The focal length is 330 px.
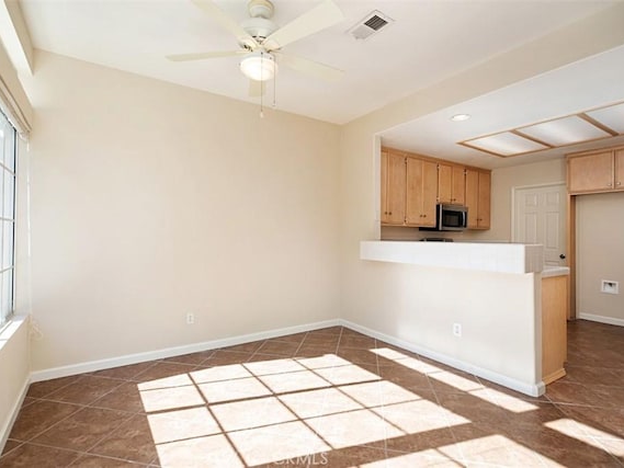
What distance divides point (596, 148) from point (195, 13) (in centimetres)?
537

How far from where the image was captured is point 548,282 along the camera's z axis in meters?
2.85

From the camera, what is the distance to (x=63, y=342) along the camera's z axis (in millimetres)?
2750

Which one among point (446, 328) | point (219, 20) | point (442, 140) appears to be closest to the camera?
point (219, 20)

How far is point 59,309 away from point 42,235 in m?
0.66

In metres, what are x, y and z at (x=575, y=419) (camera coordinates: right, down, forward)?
(1.76, 1.24, 2.29)

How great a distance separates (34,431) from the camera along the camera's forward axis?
199 centimetres

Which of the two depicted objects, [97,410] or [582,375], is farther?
[582,375]

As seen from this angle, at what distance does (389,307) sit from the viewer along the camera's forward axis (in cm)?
390

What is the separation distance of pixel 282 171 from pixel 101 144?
1956 millimetres

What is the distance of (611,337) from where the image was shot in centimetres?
420

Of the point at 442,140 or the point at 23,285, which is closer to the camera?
the point at 23,285

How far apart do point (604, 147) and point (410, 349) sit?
3.97m

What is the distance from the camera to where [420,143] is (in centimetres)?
439

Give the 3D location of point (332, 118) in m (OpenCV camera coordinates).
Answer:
(0.27, -1.54, 4.39)

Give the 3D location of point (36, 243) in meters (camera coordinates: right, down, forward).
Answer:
(-2.31, 0.08, 2.63)

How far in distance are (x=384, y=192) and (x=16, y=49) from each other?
151 inches

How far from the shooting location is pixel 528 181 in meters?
5.59

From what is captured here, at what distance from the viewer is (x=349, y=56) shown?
2847 millimetres

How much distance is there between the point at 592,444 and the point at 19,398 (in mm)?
3786

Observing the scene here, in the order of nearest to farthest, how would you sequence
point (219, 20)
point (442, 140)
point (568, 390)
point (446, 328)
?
point (219, 20)
point (568, 390)
point (446, 328)
point (442, 140)

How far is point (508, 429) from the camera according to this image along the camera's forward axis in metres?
2.16
